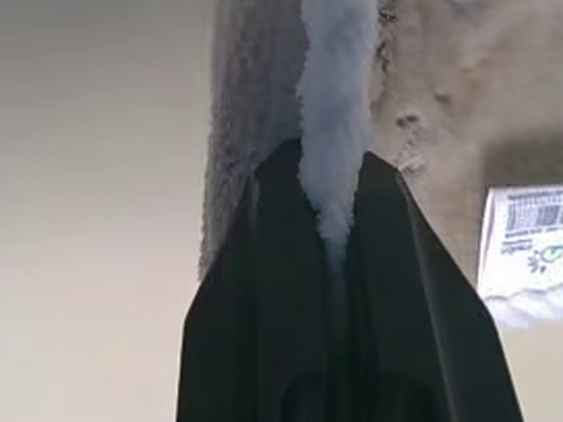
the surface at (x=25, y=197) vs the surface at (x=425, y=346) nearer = the surface at (x=425, y=346)
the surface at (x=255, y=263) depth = 97 mm
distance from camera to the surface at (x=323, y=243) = 104 mm
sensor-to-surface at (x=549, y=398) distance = 233 mm
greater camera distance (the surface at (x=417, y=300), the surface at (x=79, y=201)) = the surface at (x=79, y=201)
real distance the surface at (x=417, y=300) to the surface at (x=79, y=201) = 116 mm
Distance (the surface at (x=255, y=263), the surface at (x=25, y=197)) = 106 mm
